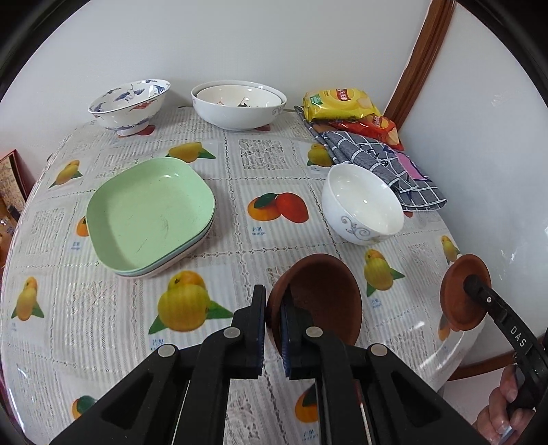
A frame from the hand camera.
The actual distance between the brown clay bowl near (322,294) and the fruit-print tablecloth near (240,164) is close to 25 centimeters.
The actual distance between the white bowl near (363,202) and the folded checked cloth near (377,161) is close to 8 centimeters.
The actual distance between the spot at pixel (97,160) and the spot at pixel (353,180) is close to 44 centimeters.
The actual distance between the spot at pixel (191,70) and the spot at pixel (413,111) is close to 68 centimeters.
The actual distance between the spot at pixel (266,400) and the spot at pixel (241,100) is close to 55 centimeters.
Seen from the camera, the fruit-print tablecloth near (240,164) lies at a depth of 32 centimeters.
